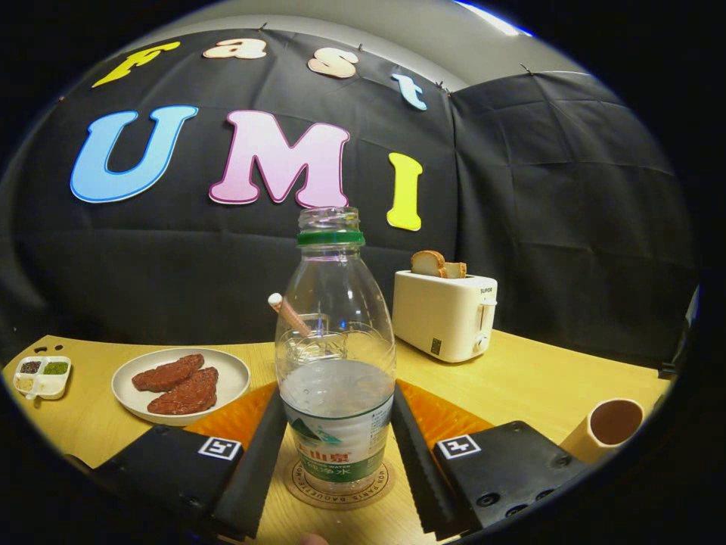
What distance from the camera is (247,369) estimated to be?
27.1cm

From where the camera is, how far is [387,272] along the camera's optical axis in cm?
73.5

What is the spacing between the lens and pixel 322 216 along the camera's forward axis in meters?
0.105

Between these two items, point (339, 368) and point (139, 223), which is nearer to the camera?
point (339, 368)

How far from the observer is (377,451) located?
0.106m

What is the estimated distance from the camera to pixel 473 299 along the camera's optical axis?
37.0cm

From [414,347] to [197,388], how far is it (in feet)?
1.312

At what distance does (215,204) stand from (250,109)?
0.310 meters

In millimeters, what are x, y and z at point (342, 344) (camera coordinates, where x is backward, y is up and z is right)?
(-97, -34, -8)

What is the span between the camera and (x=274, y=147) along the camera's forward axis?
0.492 metres

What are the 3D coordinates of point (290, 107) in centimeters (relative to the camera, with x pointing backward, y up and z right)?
(-50.4, 51.6, -18.1)

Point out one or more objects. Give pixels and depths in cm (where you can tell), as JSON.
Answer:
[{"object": "bottle", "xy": [336, 356], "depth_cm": 9.6}, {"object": "small divided dish", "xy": [43, 375]}, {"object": "toaster", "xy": [445, 314], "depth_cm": 39.5}, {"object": "plate", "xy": [180, 384], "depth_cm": 21.7}, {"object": "coaster", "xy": [339, 501]}, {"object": "wooden table", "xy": [533, 378], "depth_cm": 29.9}]

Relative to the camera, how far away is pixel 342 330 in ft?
0.321

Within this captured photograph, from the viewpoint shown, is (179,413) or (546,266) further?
(546,266)

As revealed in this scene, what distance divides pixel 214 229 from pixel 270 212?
13.2cm

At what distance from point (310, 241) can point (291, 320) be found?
0.039 meters

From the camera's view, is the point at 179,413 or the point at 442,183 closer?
the point at 179,413

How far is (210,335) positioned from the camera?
445 millimetres
